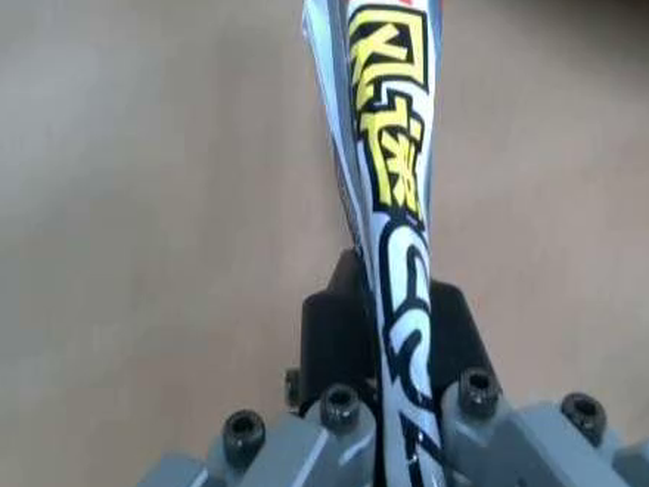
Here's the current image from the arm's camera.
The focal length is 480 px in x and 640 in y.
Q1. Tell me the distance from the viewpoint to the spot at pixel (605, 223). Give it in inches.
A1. Approximately 8.9 in.

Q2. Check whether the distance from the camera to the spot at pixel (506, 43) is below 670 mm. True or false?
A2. true

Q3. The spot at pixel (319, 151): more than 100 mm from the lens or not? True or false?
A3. true

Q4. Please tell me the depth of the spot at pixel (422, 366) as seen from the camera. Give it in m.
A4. 0.098 m or so.

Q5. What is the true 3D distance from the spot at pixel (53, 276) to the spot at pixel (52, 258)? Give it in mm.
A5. They're about 7 mm apart.

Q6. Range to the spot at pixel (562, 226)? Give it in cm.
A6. 22.5 cm, roughly.

